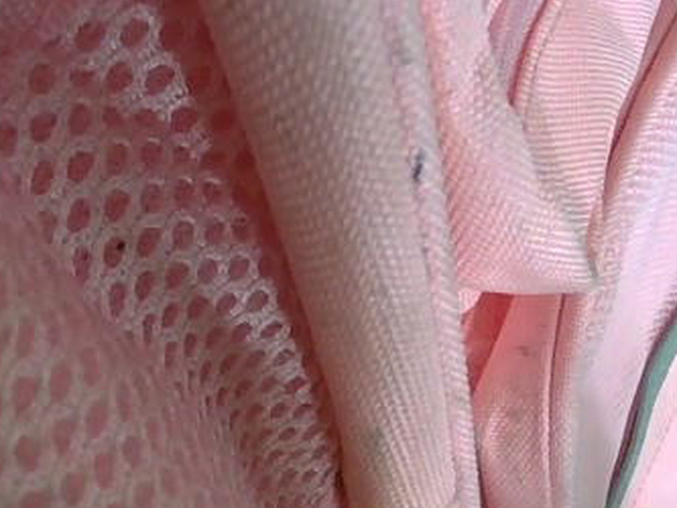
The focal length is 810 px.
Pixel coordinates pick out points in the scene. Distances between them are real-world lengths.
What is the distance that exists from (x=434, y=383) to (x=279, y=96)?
0.037m

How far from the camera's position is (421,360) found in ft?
0.287

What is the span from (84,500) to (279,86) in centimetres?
3.8

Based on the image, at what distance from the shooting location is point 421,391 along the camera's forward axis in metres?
0.089

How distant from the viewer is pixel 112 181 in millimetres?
73

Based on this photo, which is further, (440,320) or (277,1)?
(440,320)

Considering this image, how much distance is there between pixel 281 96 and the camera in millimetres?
71

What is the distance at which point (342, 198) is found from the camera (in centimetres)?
7.6

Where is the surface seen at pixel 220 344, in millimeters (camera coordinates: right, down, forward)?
(-12, 9, 82)

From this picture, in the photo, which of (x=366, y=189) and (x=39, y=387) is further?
(x=366, y=189)

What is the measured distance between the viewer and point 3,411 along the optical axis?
0.170ft

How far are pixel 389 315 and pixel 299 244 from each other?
1.2cm

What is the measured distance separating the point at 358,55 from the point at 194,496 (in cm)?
4.0

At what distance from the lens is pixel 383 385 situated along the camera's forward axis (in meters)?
0.087

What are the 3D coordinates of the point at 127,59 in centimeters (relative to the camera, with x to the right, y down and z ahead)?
(-1.9, -1.7, 7.2)

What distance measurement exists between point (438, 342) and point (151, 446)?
3.7 cm

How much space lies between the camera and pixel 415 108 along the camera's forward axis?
7.7 centimetres

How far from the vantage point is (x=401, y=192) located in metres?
0.078

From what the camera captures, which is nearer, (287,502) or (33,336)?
(33,336)

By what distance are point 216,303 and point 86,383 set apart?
2.3 cm

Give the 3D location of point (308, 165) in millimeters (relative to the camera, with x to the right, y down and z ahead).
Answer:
(-3, -8, 74)
